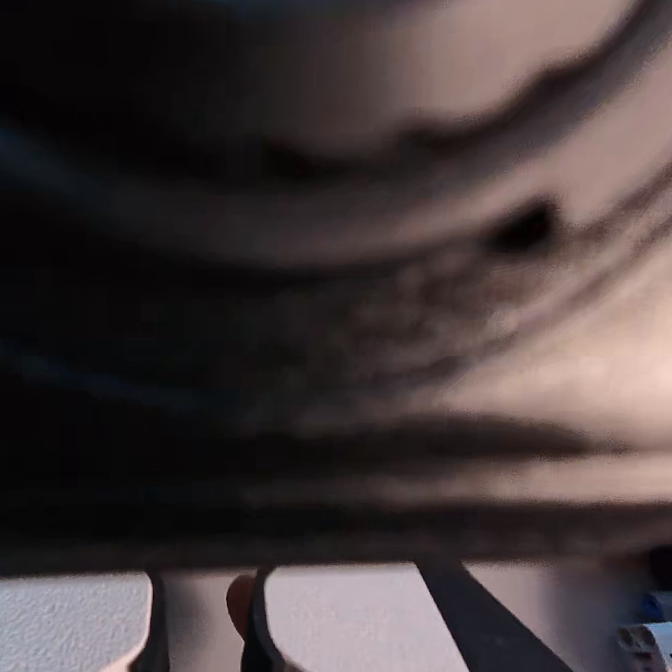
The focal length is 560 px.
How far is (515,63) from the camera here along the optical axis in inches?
1.33

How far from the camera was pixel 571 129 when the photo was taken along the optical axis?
1.35 inches

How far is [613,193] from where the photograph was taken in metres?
0.037

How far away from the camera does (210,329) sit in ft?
0.107

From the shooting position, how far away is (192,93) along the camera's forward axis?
31 mm

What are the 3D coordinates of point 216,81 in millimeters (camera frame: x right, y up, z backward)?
(-7, 12, -31)

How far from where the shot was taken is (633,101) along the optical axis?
0.035 metres

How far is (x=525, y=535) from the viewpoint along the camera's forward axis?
3.7 cm

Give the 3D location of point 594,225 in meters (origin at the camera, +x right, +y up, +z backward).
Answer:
(0.013, 0.005, -0.036)

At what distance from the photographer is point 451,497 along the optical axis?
36 millimetres

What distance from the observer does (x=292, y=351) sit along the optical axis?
0.034 metres
